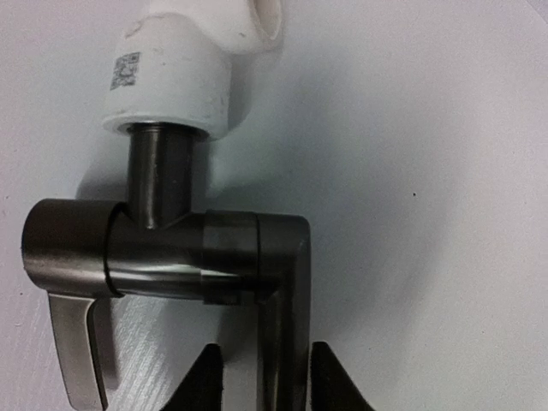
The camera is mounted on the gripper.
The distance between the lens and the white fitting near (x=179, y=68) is 65 millimeters.
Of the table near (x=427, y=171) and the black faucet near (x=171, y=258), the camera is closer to the black faucet.
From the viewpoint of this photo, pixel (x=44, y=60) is 93 millimeters away.
